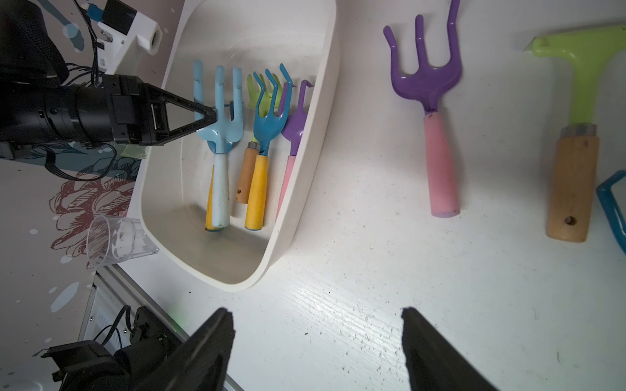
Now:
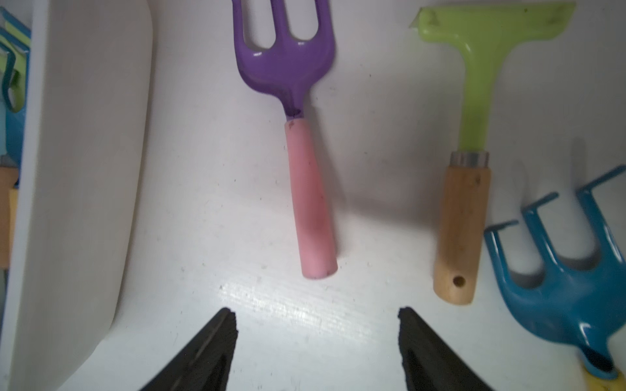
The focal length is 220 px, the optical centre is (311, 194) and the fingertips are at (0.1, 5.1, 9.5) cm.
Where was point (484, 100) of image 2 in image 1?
[590, 91]
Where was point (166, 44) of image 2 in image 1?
[345, 77]
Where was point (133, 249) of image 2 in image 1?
[308, 198]
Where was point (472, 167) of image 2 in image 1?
[580, 135]
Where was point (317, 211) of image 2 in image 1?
[446, 170]
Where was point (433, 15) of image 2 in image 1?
[544, 40]
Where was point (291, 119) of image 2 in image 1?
[430, 113]
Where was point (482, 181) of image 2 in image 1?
[590, 145]
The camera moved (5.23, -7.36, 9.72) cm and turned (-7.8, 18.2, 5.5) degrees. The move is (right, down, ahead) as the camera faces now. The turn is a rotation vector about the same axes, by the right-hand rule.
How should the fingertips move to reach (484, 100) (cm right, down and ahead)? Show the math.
Same point in image 1: (590, 91)
Lens distortion: small, but non-square pixels can throw off triangulation
Depth ≈ 12.4 cm
Right of the camera ≈ 9.7 cm
Down from the camera ≈ -4.9 cm
Offset = (right, down, depth) - fingertips = (9.7, -4.9, 12.4) - (0.1, 5.1, 9.5) = (9.6, -10.0, 2.9) cm
Is that point where the fingertips would close? no
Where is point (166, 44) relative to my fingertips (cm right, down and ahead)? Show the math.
Same point in image 1: (345, 77)
Lens distortion: small
With the camera's turn undone = (345, 77) rotated by (7.8, -18.2, -5.5) degrees = (260, 34)
Disparity in x = 260 - 166 = 94 px
Pixels from centre = 260 - 311 = -51 px
Depth = (focal length × move right - pixels from centre × move ahead) / disparity = (220 × 5.23 - (-51) × 9.72) / 94 = (1150.6 - (-495.72)) / 94 = 1646.32 / 94 = 17.5 cm
Right of the camera ≈ -11.6 cm
Down from the camera ≈ -11.1 cm
Offset = (right, down, depth) - fingertips = (-11.6, -11.1, 17.5) - (0.1, 5.1, 9.5) = (-11.7, -16.2, 8.0) cm
Is that point where the fingertips would close? no
